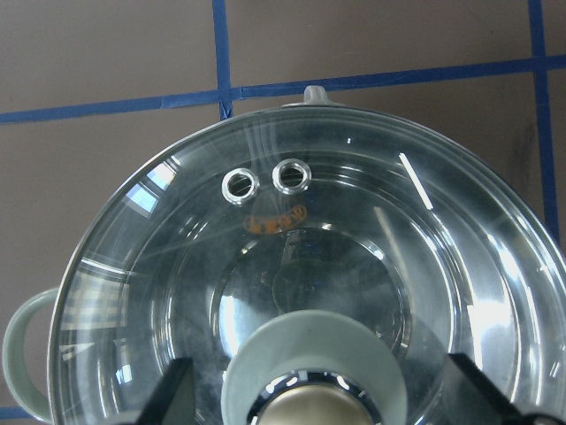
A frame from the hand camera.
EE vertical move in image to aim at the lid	Up
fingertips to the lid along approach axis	8.6 centimeters
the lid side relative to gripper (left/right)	Right
